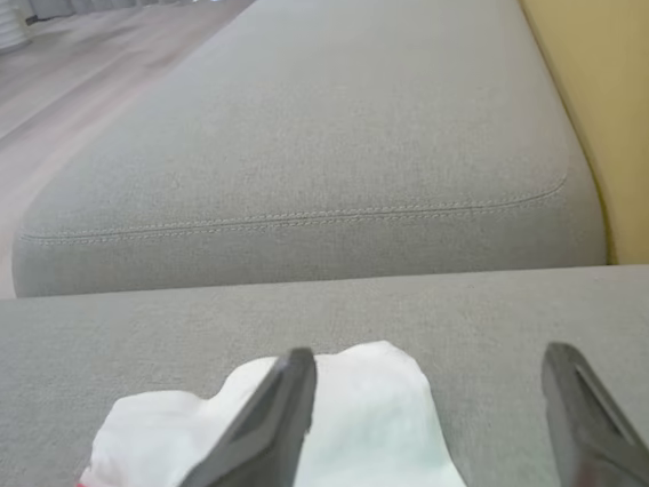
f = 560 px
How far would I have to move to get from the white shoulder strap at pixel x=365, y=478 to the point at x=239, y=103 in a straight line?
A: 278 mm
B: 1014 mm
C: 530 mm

C: 530 mm

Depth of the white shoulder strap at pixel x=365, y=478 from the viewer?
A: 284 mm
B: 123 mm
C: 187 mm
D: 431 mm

C: 187 mm

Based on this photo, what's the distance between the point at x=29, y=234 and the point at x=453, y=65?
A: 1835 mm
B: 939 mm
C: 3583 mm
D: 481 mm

D: 481 mm

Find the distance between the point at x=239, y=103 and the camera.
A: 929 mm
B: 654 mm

B: 654 mm

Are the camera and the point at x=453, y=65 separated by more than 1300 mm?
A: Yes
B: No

B: No

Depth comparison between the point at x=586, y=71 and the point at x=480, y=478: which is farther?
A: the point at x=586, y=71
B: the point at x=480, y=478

A: the point at x=586, y=71

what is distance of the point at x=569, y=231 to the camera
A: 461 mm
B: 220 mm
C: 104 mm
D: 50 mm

A: 461 mm

